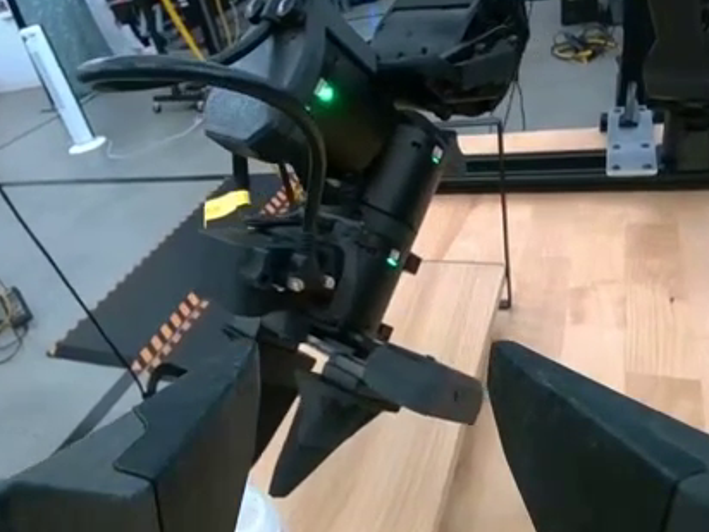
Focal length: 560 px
Question: What's the length of the vector from pixel (59, 226) to pixel (224, 241)?
A) 3266 mm B) 7041 mm C) 15182 mm
Answer: A) 3266 mm

Question: How far from the camera would you say pixel (635, 240) is?
A) 899 mm B) 360 mm C) 1421 mm D) 569 mm
Answer: D) 569 mm

Question: Which of pixel (136, 162) and pixel (556, 140) is at the front, depth-wise?
A) pixel (556, 140) B) pixel (136, 162)
Answer: A) pixel (556, 140)

Question: Need depth of pixel (696, 200) from the camera.
A) 279 mm B) 602 mm C) 2797 mm D) 1297 mm
Answer: B) 602 mm

Question: Now determine: pixel (179, 186) or pixel (224, 241), which is farther from the camera?
A) pixel (179, 186) B) pixel (224, 241)
Answer: A) pixel (179, 186)

Question: is the camera less than 2000 mm away from pixel (59, 226)
A) No B) Yes
Answer: A) No

Question: Calculate the distance from pixel (635, 240) to pixel (179, 186).
A) 2903 mm B) 1750 mm
Answer: A) 2903 mm

